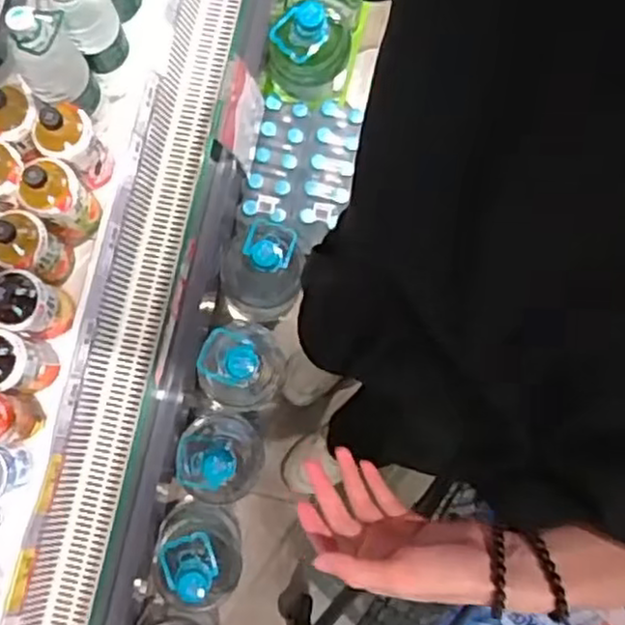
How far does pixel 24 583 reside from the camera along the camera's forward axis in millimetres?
1136

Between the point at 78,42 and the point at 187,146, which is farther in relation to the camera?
the point at 187,146

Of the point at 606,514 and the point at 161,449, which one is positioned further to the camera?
the point at 161,449

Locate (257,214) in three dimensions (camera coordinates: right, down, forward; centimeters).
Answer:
(-11.7, -20.7, 147.2)

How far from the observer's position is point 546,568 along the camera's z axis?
0.487 metres

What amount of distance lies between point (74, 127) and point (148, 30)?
12.87 inches

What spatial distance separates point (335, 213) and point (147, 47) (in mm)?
477

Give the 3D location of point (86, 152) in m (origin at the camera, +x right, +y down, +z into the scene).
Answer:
(-0.345, -0.245, 1.045)

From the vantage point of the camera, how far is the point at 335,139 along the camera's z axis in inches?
57.41

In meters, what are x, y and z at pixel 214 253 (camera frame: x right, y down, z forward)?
(-0.211, -0.128, 1.500)

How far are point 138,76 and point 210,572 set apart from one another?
897mm

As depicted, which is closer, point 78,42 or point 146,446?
point 78,42

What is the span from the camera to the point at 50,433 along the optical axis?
1131mm

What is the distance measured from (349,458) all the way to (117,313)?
0.760m

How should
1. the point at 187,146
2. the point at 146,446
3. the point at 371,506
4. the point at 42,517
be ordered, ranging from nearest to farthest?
the point at 371,506, the point at 42,517, the point at 187,146, the point at 146,446

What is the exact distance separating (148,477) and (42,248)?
2.323ft

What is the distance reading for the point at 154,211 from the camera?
1278 millimetres

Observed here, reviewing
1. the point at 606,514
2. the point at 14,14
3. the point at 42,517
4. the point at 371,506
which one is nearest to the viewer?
the point at 606,514

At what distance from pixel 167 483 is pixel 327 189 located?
730 mm

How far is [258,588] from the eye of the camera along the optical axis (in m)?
1.539

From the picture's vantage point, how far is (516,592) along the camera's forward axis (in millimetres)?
483

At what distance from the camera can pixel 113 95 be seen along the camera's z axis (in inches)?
48.15

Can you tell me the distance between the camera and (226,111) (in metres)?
1.197
